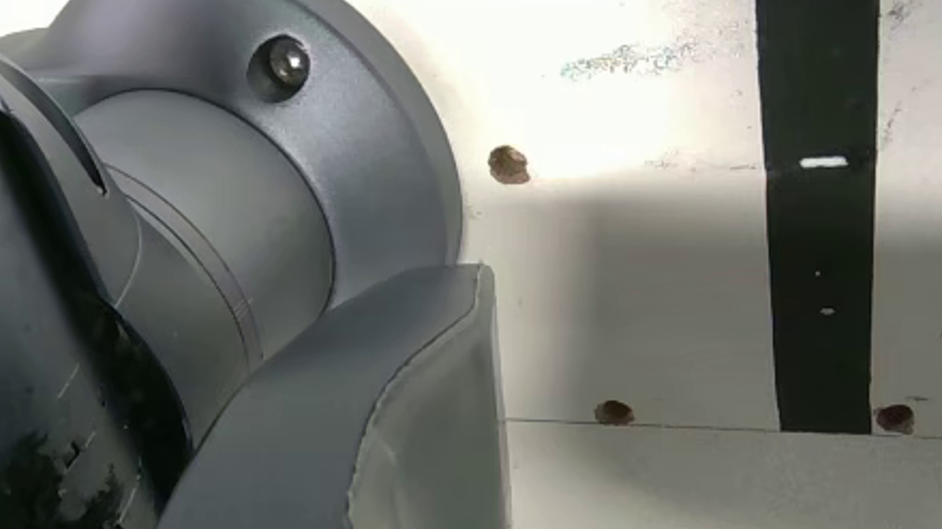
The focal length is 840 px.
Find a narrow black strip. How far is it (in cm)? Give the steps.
Location: (816, 135)
Opposite edges: (763, 134), (876, 134)
Size in pixels = 876 - 763 = 113 px
Physical size: about 2.0 cm
Distance = focal length * physical size / size in pixels = 840 * 2.0 / 113 = 14.9 cm
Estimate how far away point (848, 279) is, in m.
0.17
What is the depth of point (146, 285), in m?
0.13
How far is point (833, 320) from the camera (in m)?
0.18
